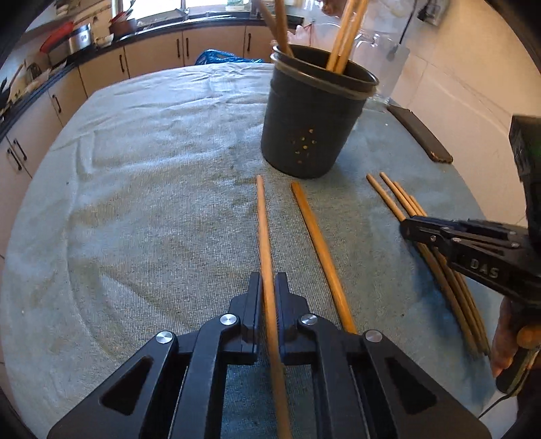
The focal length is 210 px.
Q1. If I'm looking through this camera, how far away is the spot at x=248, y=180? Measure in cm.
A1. 17.0 cm

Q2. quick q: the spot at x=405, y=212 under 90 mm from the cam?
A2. no

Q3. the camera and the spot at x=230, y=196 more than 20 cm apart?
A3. no

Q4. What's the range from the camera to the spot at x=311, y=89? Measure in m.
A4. 0.109 m

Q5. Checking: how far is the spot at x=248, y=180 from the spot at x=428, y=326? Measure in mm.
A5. 201 mm

